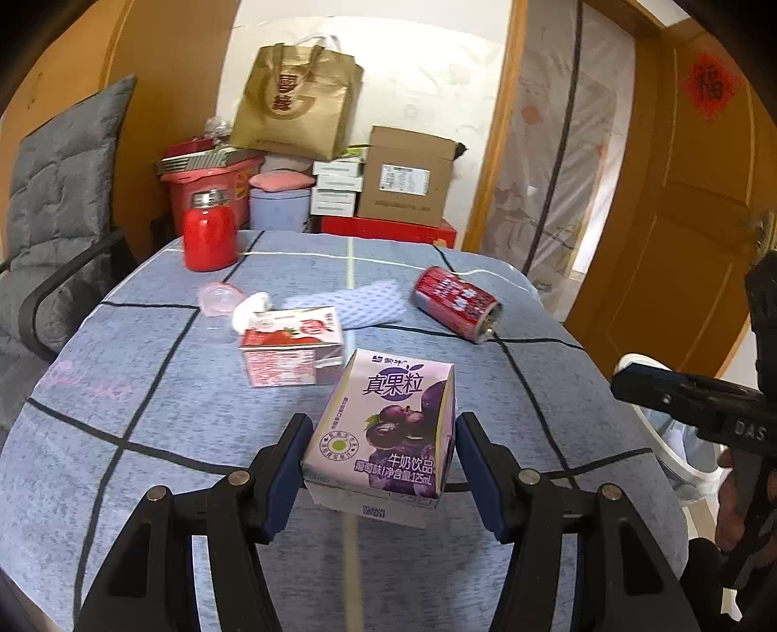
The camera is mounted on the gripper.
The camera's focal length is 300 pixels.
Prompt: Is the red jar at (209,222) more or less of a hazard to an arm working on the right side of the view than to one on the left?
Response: less

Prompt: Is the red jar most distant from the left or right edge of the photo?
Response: right

